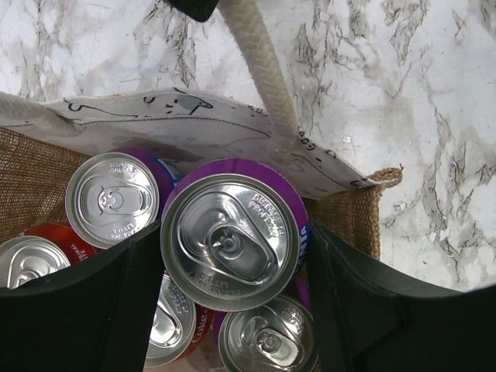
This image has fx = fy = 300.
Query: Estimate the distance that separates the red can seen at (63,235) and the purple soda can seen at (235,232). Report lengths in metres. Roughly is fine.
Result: 0.12 meters
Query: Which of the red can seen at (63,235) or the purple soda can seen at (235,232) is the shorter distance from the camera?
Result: the purple soda can
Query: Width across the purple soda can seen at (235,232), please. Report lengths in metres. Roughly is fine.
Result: 0.06 meters
